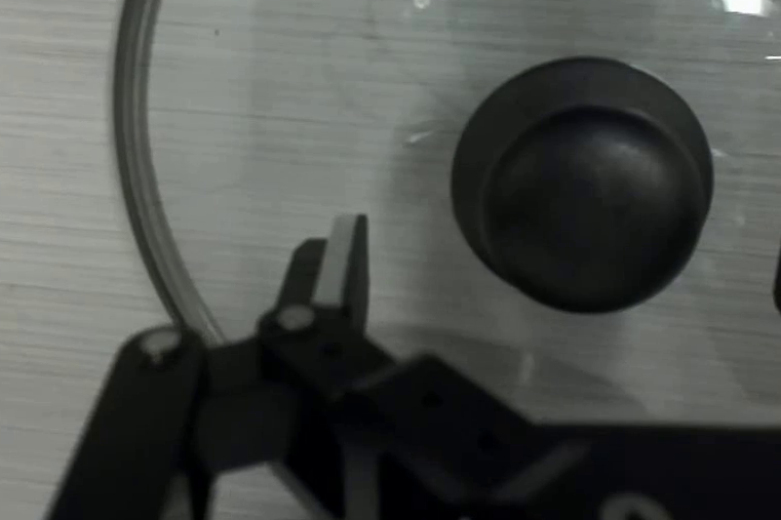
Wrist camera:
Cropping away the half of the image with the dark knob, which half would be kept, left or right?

left

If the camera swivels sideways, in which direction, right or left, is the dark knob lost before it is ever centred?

left

